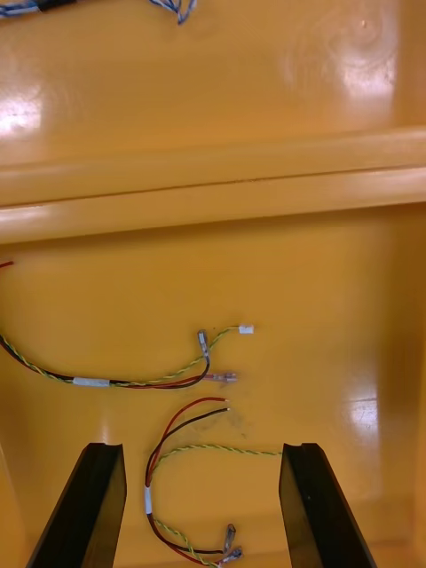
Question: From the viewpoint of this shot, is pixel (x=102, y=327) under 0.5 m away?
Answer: yes

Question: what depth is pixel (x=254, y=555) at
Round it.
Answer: Roughly 27 cm from the viewpoint.

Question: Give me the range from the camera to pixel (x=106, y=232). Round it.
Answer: I'd say 15 cm.

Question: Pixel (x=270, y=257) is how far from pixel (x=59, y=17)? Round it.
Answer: Around 17 cm, point to point.

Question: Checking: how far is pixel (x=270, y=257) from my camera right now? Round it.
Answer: Depth: 22 cm.

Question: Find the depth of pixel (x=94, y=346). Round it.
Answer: Looks like 23 cm.

